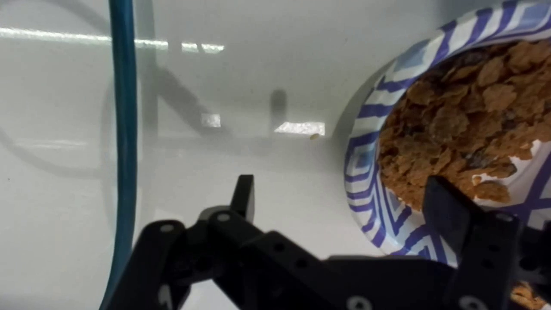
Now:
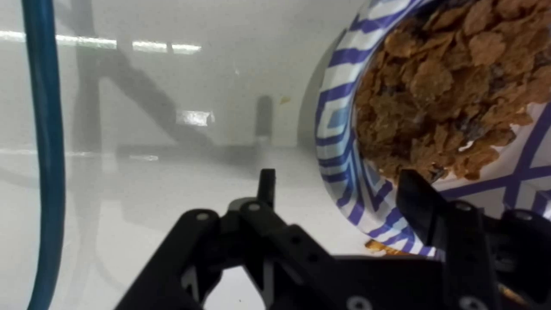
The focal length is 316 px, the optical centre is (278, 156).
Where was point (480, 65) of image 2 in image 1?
[493, 111]
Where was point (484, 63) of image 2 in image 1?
[497, 109]
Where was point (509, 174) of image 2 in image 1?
[521, 203]
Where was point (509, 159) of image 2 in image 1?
[520, 189]
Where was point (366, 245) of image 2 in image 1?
hidden
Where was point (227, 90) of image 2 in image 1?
[266, 128]
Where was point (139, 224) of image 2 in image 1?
hidden
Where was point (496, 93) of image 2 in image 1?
[507, 132]
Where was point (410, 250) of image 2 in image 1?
hidden
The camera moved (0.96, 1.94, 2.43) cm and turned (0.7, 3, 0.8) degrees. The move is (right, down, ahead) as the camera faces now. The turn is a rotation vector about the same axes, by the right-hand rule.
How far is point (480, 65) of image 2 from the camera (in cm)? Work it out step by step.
Match in image 1: (493, 111)
Lens distortion: small
Without the rotation = (493, 111) rotated by (-0.7, -3, -0.8) degrees = (469, 114)
Disparity in y = 114 - 65 = 49 px
Pixels from centre = 114 - 156 = -42 px
Depth = (focal length * move down - pixels from centre * move ahead) / disparity = (316 * 1.94 - (-42) * 2.43) / 49 = (613.04 - (-102.06)) / 49 = 715.1 / 49 = 14.6 cm
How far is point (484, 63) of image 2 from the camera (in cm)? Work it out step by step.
Match in image 1: (497, 109)
Lens distortion: small
Without the rotation = (497, 109) rotated by (-0.7, -3, -0.8) degrees = (472, 112)
Disparity in y = 112 - 63 = 49 px
Pixels from centre = 112 - 156 = -44 px
Depth = (focal length * move down - pixels from centre * move ahead) / disparity = (316 * 1.94 - (-44) * 2.43) / 49 = (613.04 - (-106.92)) / 49 = 719.96 / 49 = 14.7 cm
